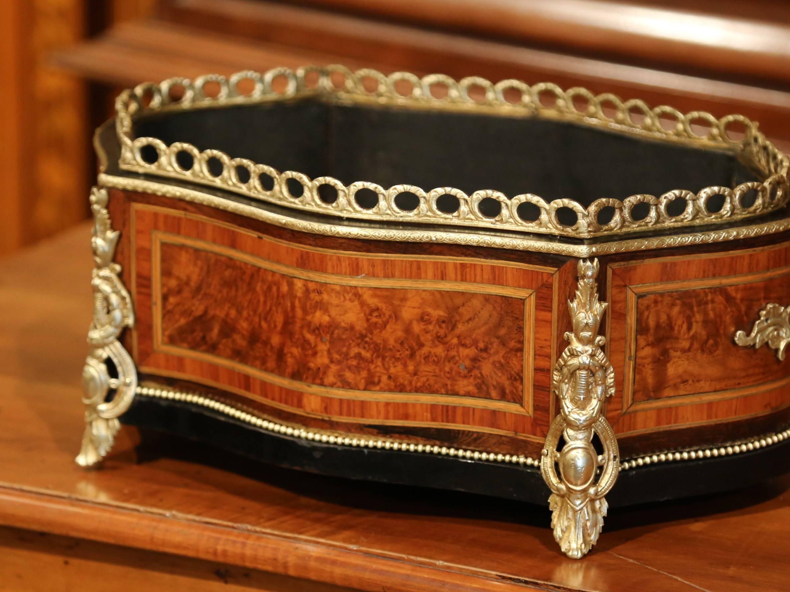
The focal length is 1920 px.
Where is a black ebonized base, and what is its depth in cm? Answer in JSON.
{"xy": [457, 467], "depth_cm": 89.9}
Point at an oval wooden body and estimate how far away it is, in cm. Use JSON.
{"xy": [445, 316], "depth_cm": 88.1}
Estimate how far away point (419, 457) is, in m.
0.902
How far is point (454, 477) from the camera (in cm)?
90.1
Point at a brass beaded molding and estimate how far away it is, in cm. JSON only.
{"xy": [466, 453], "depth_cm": 89.7}
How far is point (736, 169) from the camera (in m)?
0.996
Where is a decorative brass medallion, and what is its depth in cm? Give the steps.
Location: (580, 424)
Opposite edges: (575, 557), (588, 262)
Apparent size = sqrt((588 - 575)^2 + (557 - 262)^2) = 295 px
True size ≈ 13.3 cm
Distance from the camera = focal length * true size / apparent size = 1920 * 13.3 / 295 = 86.6 cm
